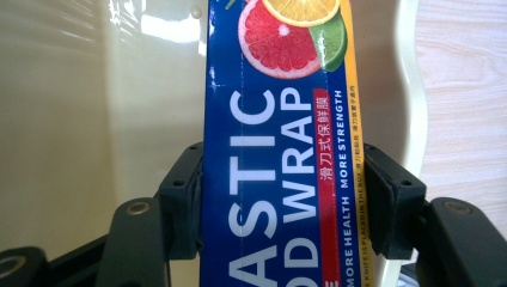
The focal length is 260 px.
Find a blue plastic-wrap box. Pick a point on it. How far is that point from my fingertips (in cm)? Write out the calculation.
Where the fingertips would meet: pixel (275, 160), depth ~ 11.4 cm
Blue plastic-wrap box: pixel (281, 150), depth ~ 8.2 cm
Ahead = object depth - fingertip depth = 8.2 - 11.4 = -3.2 cm
Right of the fingertips ~ -0.1 cm
Down from the fingertips ~ -0.5 cm
Distance = sqrt(ahead**2 + right**2 + down**2) = sqrt((-3.2)**2 + (-0.1)**2 + (-0.5)**2) = 3.2 cm
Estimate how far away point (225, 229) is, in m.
0.078
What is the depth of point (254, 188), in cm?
8.0
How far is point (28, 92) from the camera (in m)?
0.115
